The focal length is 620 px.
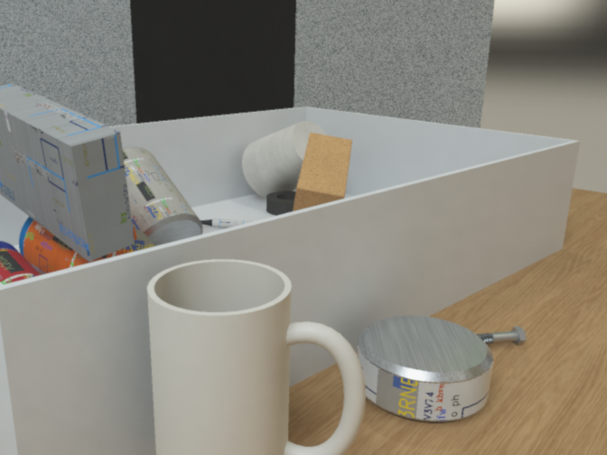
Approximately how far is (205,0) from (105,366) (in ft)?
5.674

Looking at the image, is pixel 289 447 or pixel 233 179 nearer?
pixel 289 447

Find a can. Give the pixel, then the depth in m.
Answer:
(424, 368), 0.372 m

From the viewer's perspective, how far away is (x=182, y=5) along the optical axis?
5.829 ft

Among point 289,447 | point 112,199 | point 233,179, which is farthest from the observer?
point 233,179

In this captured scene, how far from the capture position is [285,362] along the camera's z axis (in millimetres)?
284

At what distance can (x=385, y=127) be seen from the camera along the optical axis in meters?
0.831

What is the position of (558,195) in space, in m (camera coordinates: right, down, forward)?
(0.265, -0.033, 0.659)

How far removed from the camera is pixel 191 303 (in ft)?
1.026

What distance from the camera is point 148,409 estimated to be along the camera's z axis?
0.328 metres

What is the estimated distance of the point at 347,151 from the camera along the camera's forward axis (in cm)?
64.7

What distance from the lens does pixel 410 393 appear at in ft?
1.218

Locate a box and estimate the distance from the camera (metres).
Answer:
(322,171), 0.613 metres

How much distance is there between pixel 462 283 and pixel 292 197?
322mm

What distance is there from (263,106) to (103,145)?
179.2 centimetres

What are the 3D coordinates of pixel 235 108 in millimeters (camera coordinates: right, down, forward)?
(-228, -397, 2044)

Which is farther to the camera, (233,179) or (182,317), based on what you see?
(233,179)

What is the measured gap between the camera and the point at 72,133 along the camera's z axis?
1.329ft

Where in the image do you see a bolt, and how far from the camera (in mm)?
[506,337], 475 mm

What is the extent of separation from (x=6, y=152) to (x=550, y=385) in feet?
1.432
